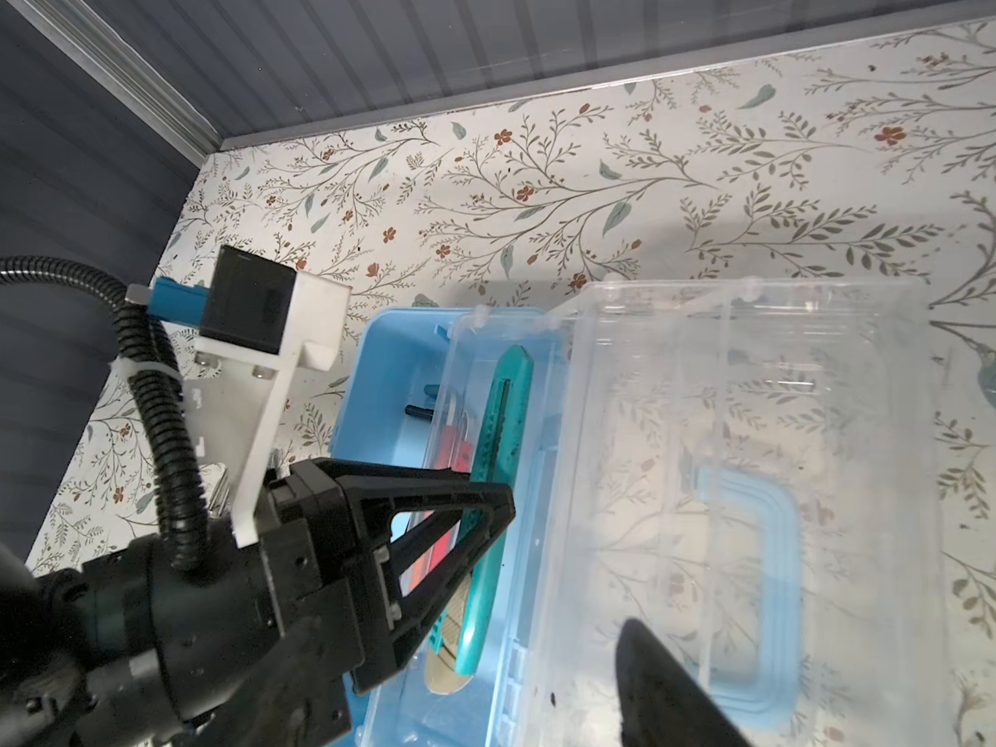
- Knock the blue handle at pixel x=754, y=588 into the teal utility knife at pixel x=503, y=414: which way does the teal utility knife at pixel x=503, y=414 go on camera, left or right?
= left
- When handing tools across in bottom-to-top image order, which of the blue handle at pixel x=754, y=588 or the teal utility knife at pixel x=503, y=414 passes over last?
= the teal utility knife
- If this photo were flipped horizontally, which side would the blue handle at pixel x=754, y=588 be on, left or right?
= left
